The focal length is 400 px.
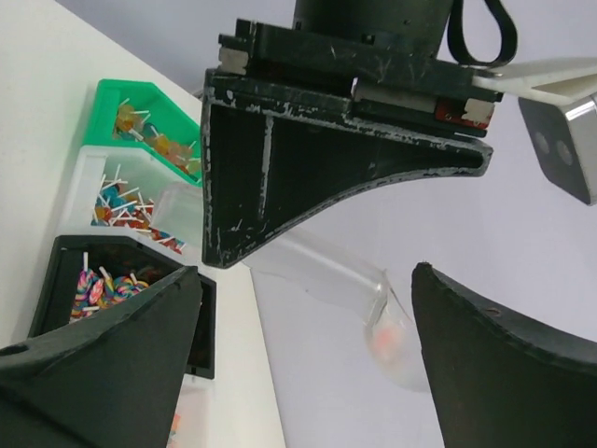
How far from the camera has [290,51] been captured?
5.14 inches

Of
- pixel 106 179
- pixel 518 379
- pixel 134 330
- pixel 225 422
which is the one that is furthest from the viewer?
pixel 225 422

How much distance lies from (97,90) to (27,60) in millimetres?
78

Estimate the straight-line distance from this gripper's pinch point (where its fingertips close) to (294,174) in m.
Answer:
0.041

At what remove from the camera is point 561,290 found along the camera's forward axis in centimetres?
52.1

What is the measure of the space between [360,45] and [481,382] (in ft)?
0.340

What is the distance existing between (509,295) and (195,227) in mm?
489

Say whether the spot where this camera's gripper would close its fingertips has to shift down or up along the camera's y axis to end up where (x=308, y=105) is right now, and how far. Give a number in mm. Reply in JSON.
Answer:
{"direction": "up", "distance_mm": 60}

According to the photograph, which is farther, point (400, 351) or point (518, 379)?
point (400, 351)

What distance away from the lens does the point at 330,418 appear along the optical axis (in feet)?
2.042

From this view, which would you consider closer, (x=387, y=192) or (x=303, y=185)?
(x=303, y=185)

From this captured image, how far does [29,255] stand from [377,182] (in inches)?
15.23

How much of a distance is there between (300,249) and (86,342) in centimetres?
11.5

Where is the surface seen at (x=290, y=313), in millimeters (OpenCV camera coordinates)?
(-13, 153, 690)

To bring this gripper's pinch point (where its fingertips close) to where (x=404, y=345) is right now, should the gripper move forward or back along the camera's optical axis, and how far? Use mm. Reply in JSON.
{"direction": "forward", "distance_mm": 48}

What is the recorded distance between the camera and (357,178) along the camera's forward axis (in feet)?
0.514

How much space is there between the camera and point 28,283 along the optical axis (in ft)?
1.275

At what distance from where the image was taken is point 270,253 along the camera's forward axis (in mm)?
191

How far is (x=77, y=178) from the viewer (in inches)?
17.58

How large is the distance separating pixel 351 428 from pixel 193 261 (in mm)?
349

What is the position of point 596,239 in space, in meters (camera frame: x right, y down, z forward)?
(0.392, 0.020, 0.514)

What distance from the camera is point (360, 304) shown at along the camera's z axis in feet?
0.644

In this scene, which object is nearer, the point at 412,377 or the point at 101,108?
the point at 412,377

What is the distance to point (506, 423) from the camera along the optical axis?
0.078m

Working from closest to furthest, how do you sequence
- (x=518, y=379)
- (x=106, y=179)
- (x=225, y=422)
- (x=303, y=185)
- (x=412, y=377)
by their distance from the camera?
(x=518, y=379) → (x=303, y=185) → (x=412, y=377) → (x=106, y=179) → (x=225, y=422)

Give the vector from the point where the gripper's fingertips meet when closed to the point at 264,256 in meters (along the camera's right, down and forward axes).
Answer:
(-0.018, -0.004, 0.043)

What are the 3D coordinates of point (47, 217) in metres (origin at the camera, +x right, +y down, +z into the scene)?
(-0.266, -0.006, 0.431)
